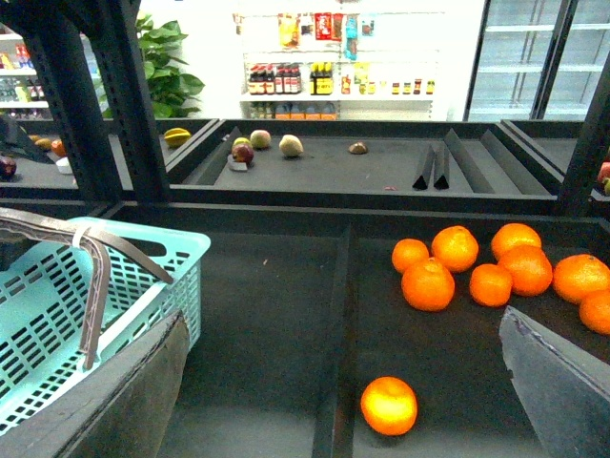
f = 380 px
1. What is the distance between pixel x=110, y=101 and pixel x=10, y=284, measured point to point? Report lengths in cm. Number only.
45.5
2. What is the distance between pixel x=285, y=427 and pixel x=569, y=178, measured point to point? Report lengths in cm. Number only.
81.4
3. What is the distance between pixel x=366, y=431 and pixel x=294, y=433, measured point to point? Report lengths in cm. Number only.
9.8
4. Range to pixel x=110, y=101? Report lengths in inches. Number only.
32.8
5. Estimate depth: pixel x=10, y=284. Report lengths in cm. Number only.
57.0
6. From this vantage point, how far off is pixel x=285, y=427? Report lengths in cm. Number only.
52.0
